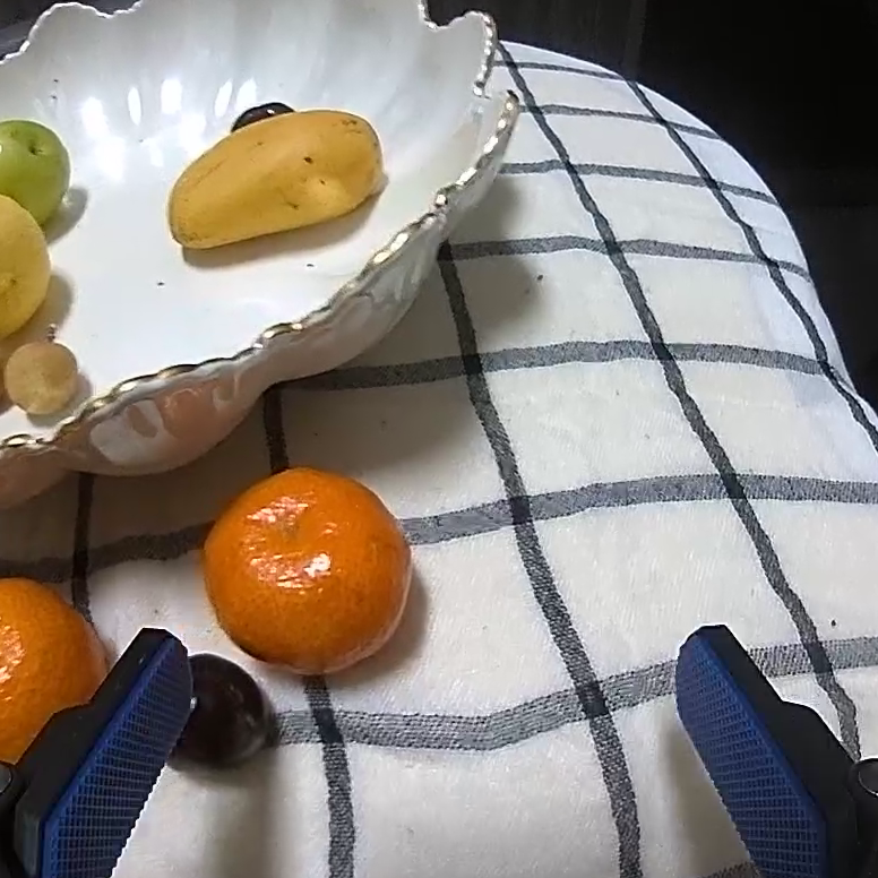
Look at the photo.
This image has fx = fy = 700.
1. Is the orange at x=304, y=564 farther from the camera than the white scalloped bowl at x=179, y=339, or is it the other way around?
The white scalloped bowl.
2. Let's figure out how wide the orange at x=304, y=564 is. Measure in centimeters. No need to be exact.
~4 cm.
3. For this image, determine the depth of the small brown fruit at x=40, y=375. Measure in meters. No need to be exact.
~0.18 m.
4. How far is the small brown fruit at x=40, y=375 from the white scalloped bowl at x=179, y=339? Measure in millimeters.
~47 mm.
